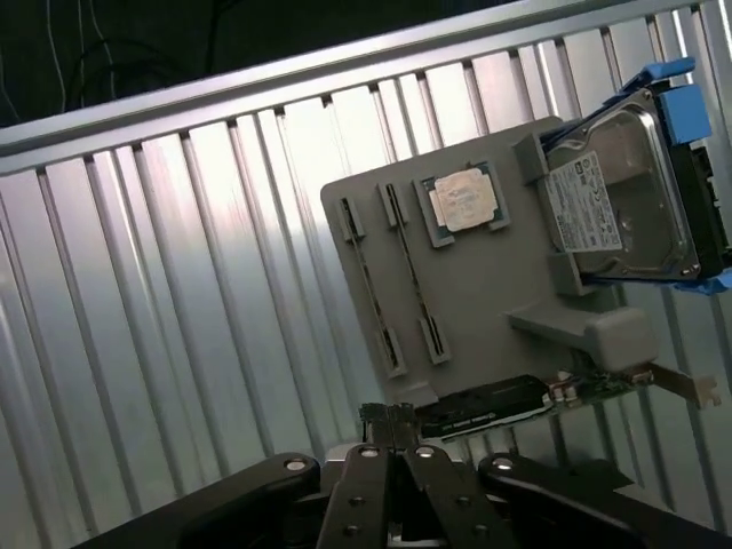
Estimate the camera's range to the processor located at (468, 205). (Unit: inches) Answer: 14 in
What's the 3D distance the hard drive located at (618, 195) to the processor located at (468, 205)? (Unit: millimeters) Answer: 113 mm
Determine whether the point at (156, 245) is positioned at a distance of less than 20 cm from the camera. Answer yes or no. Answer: no
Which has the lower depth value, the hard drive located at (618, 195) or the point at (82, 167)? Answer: the hard drive located at (618, 195)
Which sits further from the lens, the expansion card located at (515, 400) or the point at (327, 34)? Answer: the point at (327, 34)
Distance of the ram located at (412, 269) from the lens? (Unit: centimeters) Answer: 35 cm
